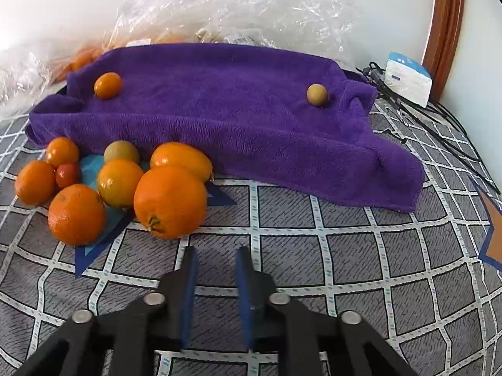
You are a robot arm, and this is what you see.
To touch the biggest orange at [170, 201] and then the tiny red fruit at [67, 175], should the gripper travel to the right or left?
left
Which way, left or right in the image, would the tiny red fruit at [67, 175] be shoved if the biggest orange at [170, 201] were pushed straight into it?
left
